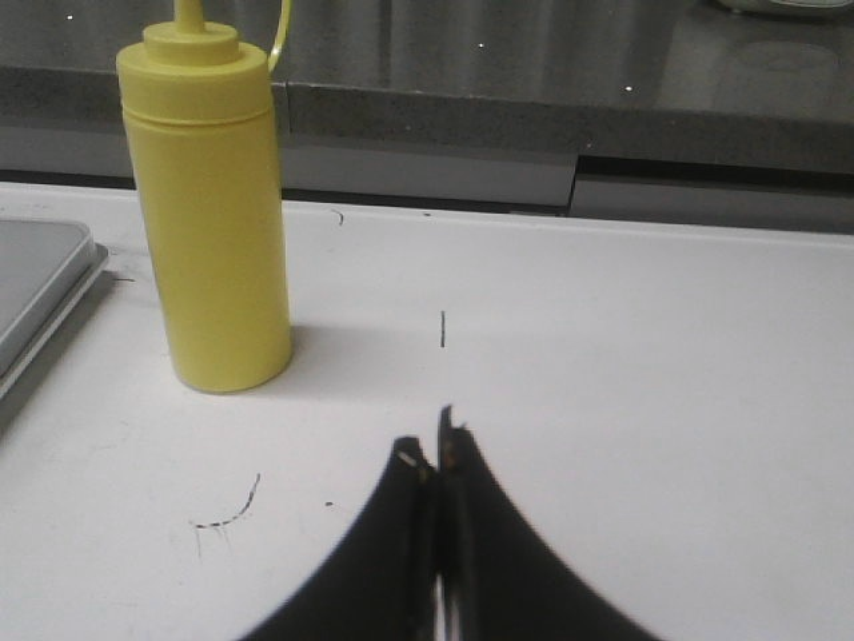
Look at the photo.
The distance from the camera to the bottle @ (215, 215) is 28.6 cm.
In the wrist camera image, the vertical offset of the bottle @ (215, 215) from the gripper's pointing line is 0.7 cm up.
I need to move sideways to line up with the bottle @ (215, 215), and the move is 9.4 cm left.
